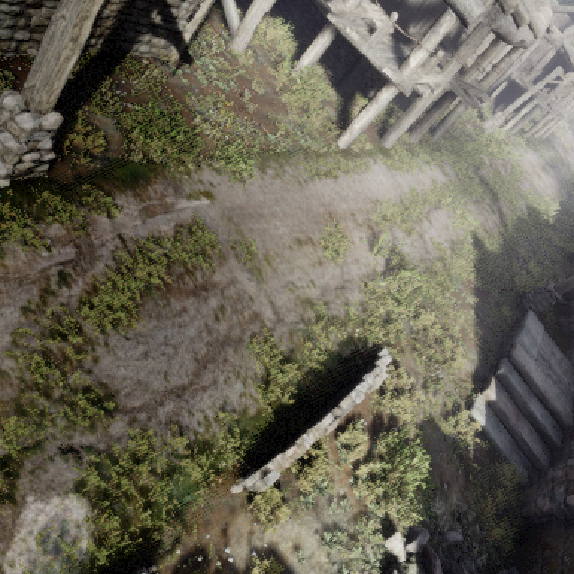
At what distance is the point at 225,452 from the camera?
691cm

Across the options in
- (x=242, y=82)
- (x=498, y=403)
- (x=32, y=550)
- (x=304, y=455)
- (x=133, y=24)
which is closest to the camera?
(x=32, y=550)

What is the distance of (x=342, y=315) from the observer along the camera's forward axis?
956 cm

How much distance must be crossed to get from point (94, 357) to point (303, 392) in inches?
135

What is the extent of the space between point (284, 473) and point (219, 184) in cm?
536

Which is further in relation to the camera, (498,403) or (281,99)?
(281,99)

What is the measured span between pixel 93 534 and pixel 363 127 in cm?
1102

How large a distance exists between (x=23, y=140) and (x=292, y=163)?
5.97m

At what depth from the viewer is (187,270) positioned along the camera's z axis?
796 centimetres

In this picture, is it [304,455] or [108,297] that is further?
[304,455]

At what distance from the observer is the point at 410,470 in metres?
8.50

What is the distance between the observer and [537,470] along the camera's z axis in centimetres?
1108

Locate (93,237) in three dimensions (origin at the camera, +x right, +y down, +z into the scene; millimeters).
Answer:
(-2794, -748, 7255)

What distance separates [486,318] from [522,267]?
509 cm

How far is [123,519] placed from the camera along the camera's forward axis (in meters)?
5.91

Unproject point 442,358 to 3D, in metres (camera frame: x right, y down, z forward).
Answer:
(3.63, 1.63, 10.89)

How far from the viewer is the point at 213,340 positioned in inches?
299

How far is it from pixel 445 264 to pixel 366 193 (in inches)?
124

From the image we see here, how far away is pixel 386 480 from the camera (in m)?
8.06

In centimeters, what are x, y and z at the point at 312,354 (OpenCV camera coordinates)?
(48, 116, 851)

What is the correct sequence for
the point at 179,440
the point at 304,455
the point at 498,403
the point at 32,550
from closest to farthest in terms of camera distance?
the point at 32,550 → the point at 179,440 → the point at 304,455 → the point at 498,403

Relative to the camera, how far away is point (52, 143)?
7072 mm

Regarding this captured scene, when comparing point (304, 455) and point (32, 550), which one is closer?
point (32, 550)
